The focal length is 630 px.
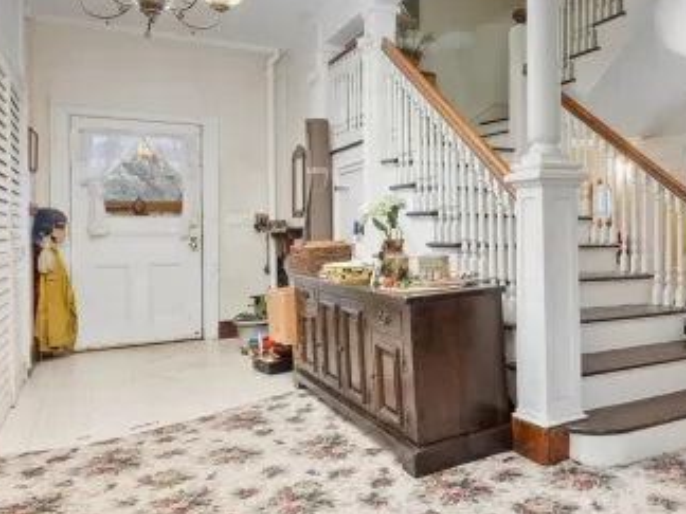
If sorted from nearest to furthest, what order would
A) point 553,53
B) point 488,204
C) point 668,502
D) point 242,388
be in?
point 668,502
point 553,53
point 488,204
point 242,388

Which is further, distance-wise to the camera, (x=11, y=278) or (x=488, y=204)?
(x=11, y=278)

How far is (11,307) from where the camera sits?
480 cm

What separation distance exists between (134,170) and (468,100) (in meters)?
3.22

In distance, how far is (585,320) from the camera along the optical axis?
3.19 meters

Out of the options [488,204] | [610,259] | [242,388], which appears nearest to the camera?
[488,204]

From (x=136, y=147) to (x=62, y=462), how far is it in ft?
12.1

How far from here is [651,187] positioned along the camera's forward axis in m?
3.59

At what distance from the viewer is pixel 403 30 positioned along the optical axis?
5.44 m

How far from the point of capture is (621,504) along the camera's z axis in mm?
2241

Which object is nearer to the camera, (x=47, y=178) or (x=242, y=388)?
(x=242, y=388)

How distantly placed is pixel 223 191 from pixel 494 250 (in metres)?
3.99

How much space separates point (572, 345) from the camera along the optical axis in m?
2.69

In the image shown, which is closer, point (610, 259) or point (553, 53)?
point (553, 53)

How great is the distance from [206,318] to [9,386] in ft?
7.44

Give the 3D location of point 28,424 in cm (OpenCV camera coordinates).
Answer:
(-167, 92, 413)

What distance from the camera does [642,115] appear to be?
4.96 metres

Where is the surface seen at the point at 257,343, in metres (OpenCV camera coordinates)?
(-0.61, 0.69, 5.49)

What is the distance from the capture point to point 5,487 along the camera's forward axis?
10.2 feet

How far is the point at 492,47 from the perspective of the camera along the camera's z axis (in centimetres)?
613

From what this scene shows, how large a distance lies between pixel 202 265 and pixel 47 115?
5.98 feet

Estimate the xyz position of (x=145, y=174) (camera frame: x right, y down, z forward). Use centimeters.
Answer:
(-173, -80, 645)

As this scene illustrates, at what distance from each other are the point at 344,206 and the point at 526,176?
2747 millimetres
